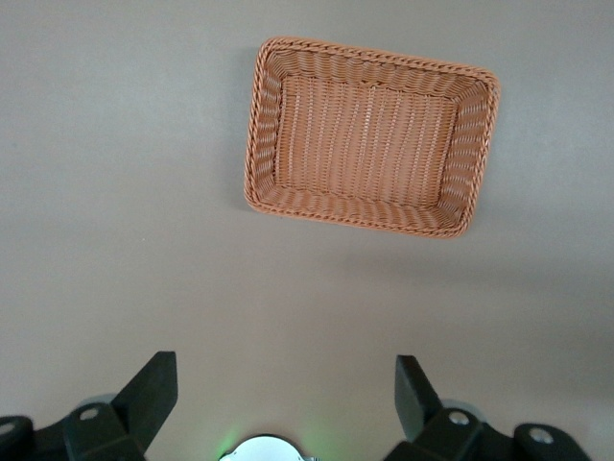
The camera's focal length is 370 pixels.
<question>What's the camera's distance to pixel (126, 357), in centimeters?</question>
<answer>Pixel (126, 357) sits about 67 centimeters away.</answer>
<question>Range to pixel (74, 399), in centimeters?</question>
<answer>Depth: 68 centimeters.</answer>
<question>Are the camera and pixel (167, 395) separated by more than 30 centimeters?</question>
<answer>no</answer>
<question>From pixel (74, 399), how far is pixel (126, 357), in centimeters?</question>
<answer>14 centimeters</answer>
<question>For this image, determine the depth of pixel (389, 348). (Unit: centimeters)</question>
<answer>Around 66 centimeters.</answer>
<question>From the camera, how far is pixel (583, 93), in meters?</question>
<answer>The depth is 0.58 meters.</answer>
